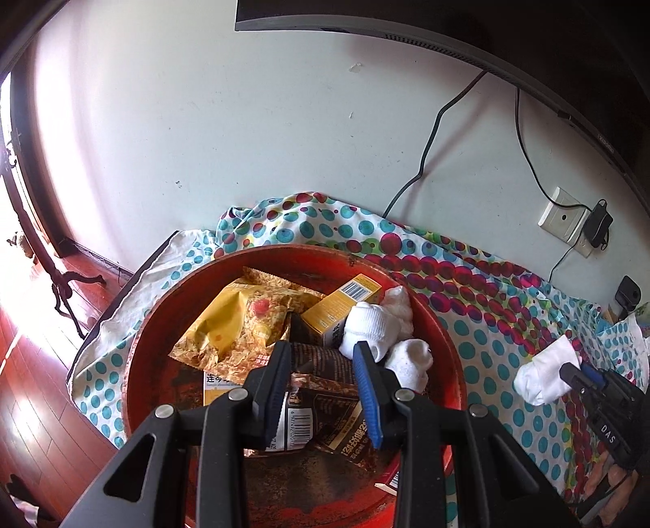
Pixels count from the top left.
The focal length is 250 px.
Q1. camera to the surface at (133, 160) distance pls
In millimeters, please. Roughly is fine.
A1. 466

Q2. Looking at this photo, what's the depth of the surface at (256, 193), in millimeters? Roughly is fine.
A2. 456

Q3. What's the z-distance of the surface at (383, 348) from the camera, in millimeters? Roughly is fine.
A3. 196

